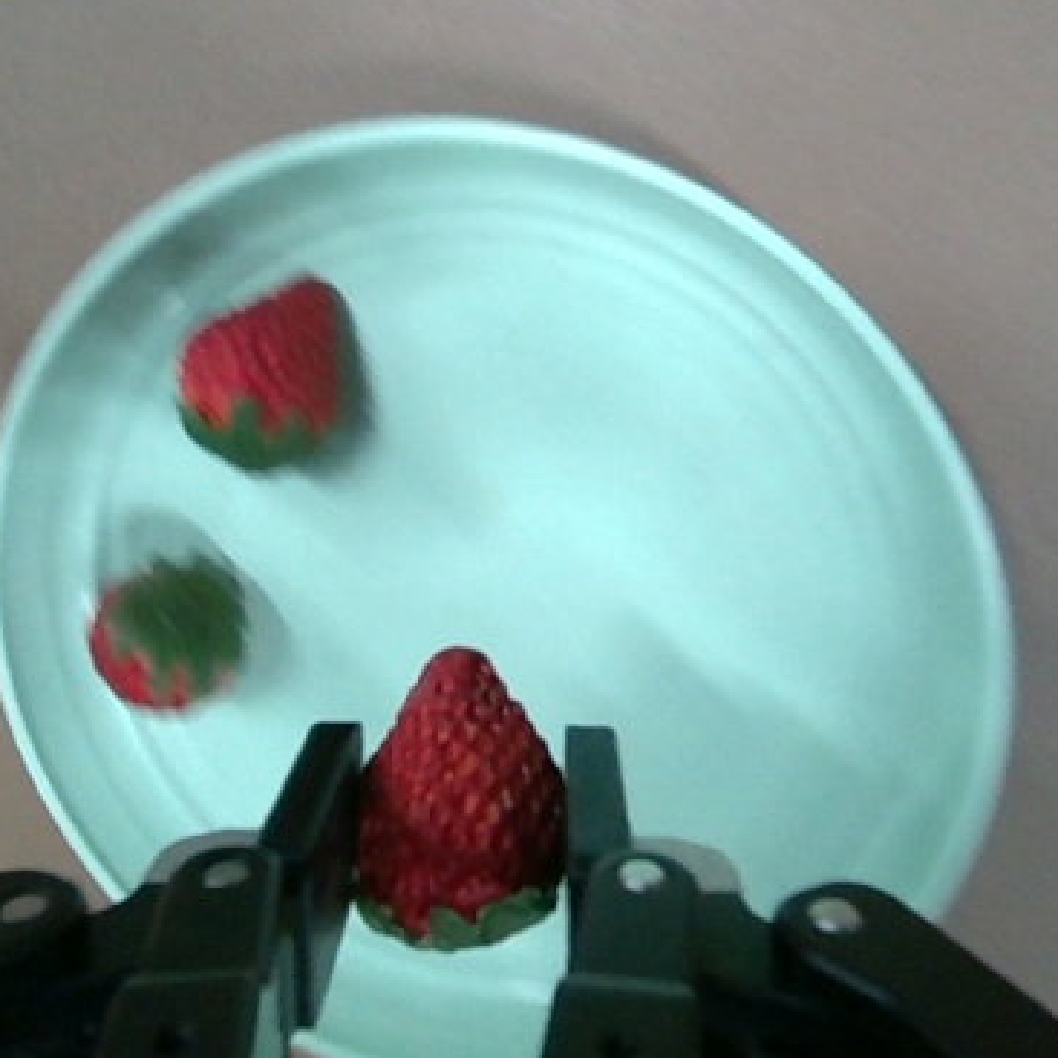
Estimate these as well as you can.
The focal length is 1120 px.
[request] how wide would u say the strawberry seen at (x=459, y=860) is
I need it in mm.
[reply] 26 millimetres
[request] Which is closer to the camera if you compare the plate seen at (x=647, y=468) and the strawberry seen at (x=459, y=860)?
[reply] the strawberry
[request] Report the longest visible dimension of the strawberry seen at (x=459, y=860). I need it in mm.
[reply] 39 millimetres
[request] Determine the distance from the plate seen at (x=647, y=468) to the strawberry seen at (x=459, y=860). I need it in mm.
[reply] 98 millimetres
